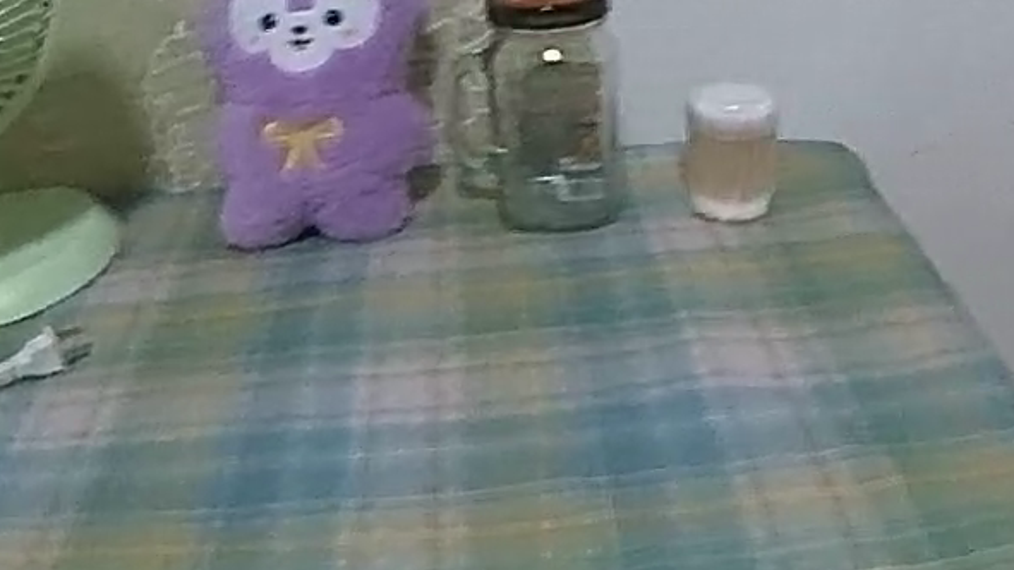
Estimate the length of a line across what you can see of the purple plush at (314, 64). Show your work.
Real size ≈ 11.8 cm
Edge pixels: (215, 76), (409, 54)
Size in pixels = sqrt((409 - 215)^2 + (76 - 54)^2) = 195 px
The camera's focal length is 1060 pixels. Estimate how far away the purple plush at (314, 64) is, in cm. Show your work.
Depth = focal length * real size / size in pixels = 1060 * 11.8 / 195 = 64.1 cm
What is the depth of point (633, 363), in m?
0.50
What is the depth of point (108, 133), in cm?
70.5
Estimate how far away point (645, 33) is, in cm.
68.5
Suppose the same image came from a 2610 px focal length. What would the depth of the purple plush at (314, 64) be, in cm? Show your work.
Depth = focal length * real size / size in pixels = 2610 * 11.8 / 195 = 157.9 cm
